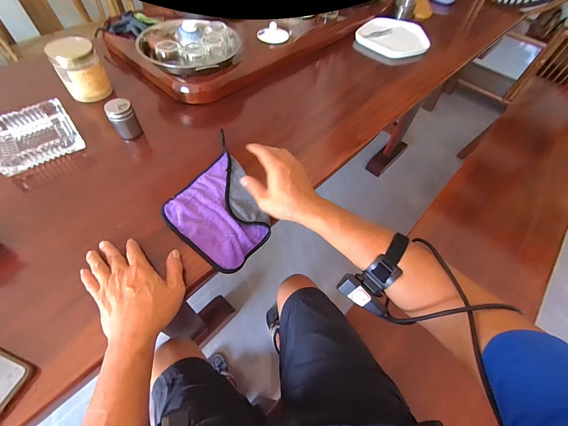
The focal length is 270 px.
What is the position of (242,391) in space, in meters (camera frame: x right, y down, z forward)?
(-0.150, 0.638, 0.965)

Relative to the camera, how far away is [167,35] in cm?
66.9

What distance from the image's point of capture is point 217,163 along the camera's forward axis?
560 mm

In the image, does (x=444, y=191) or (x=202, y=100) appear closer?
(x=202, y=100)

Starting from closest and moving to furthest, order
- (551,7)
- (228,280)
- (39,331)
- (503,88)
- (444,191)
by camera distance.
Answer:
(39,331)
(444,191)
(228,280)
(551,7)
(503,88)

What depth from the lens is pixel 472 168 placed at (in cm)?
102.8

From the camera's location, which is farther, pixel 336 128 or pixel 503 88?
pixel 503 88

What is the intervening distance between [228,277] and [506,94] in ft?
7.304

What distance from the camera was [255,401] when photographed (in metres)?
0.941

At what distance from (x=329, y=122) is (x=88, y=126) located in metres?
0.620

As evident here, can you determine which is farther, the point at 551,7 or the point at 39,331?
the point at 551,7

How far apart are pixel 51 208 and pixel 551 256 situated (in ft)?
4.343

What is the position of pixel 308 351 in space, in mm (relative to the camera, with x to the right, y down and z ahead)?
(49, 279, 541)

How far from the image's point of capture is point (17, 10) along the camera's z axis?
1.236 meters

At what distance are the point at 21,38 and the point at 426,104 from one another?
2377mm

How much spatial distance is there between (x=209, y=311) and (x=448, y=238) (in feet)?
2.892

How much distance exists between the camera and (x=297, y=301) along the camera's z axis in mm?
625

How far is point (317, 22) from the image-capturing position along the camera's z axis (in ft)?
3.017

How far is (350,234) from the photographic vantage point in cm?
38.1

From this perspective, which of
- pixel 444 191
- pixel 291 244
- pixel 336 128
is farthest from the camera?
pixel 291 244

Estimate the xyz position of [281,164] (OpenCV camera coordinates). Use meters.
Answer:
(-0.004, -0.071, 0.397)

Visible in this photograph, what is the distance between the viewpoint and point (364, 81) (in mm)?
794

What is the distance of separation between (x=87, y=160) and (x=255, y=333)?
31.90 inches
